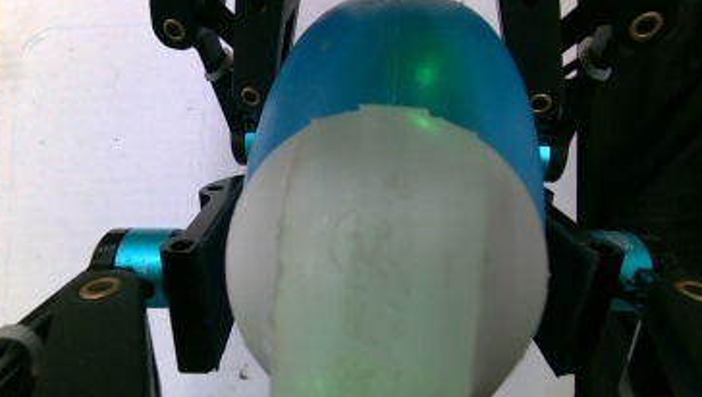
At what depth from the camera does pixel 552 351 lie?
0.289 ft

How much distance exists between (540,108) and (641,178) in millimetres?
285

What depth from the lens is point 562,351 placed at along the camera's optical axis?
0.278 feet

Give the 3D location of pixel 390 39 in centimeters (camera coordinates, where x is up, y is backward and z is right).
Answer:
(2.6, -6.8, 0.6)

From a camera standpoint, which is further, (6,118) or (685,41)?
(6,118)

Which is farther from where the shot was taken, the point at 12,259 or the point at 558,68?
the point at 12,259

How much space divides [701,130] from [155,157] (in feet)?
1.423

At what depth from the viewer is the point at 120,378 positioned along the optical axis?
1.97 inches

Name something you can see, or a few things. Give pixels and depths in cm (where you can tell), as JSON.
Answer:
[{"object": "blue shoulder", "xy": [398, 62], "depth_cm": 6.6}, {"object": "cap", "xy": [388, 284]}]

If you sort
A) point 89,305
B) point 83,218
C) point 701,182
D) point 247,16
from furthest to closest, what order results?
point 83,218
point 701,182
point 247,16
point 89,305

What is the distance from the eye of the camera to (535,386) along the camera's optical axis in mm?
326

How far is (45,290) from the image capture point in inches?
13.96

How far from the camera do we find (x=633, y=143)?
13.05 inches

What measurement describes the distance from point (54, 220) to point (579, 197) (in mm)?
440

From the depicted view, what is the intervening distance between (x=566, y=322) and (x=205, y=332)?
6.9 centimetres

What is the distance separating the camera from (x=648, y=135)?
13.02 inches

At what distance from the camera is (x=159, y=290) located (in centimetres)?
7.5

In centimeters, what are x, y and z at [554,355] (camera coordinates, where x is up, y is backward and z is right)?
(-3.2, -8.7, 4.2)
